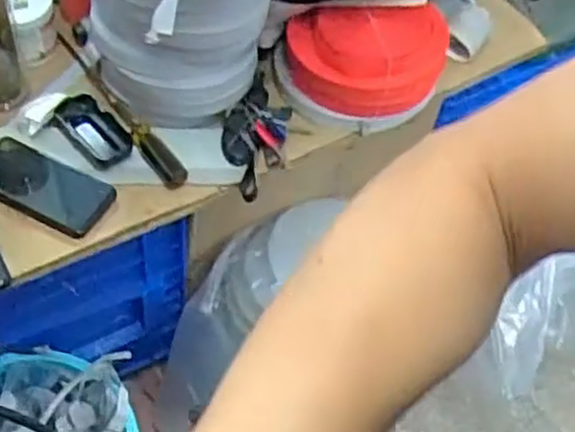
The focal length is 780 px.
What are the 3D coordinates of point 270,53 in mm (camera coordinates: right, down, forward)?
(-23, -204, 983)

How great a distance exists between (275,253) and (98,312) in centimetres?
24.6

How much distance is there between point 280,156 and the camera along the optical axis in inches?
35.20

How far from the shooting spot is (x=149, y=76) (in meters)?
0.86

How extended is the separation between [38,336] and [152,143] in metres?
0.30

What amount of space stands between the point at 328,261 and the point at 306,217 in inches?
29.03

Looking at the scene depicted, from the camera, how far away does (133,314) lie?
104.4 cm

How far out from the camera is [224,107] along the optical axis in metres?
0.93

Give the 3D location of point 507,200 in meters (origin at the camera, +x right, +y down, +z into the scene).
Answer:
(0.092, -0.007, 0.344)

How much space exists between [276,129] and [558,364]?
0.69 m

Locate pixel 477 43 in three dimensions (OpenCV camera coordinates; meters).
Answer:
(0.237, -0.219, 1.031)

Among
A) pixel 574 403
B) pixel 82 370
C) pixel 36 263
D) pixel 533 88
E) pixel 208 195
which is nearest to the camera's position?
pixel 533 88

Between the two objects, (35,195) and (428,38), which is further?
(35,195)

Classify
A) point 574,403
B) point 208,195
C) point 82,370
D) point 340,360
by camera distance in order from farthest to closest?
1. point 574,403
2. point 82,370
3. point 208,195
4. point 340,360

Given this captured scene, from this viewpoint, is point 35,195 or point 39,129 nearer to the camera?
point 39,129

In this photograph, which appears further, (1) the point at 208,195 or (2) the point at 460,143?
(1) the point at 208,195

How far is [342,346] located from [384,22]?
0.66 metres

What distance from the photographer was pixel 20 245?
2.576ft

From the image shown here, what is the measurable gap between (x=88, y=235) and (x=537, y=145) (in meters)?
0.56

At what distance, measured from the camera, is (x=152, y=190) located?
85.5 centimetres

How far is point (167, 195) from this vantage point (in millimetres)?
853

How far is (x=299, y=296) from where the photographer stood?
1.080 feet

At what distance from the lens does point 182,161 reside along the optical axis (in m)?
0.86
